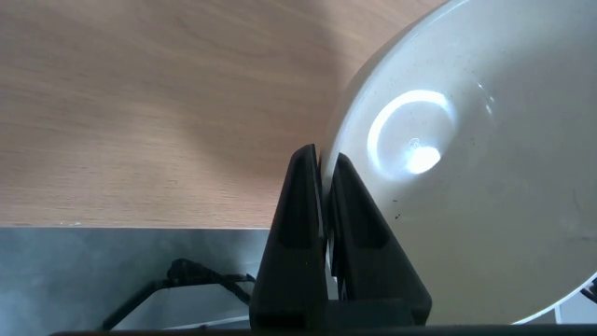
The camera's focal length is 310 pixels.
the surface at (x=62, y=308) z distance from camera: 73.7 cm
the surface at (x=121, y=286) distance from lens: 80.4 cm
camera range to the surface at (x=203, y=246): 92.0 cm
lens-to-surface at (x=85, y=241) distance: 76.1 cm
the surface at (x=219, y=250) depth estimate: 94.5 cm
